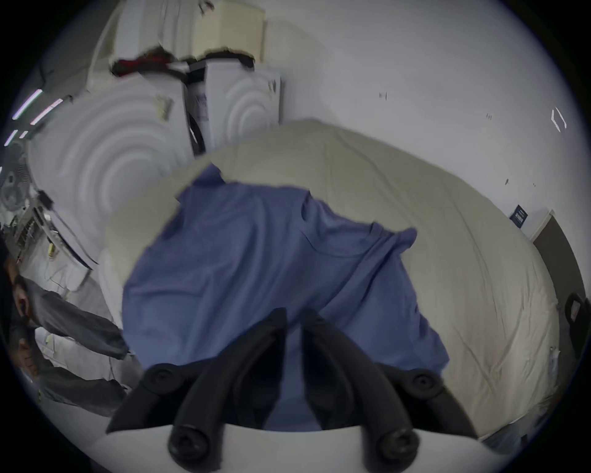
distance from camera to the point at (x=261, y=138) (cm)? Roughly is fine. 56 centimeters
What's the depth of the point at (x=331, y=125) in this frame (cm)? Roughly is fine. 84 centimeters
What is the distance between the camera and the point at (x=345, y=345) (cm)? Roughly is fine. 7 centimeters
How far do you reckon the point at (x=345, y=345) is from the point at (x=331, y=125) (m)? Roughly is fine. 1.16 meters
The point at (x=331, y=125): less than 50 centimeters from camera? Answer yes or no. no
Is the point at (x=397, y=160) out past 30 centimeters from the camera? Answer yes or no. yes
